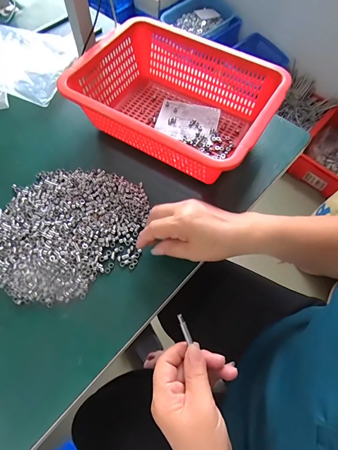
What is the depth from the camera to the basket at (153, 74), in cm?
47.1
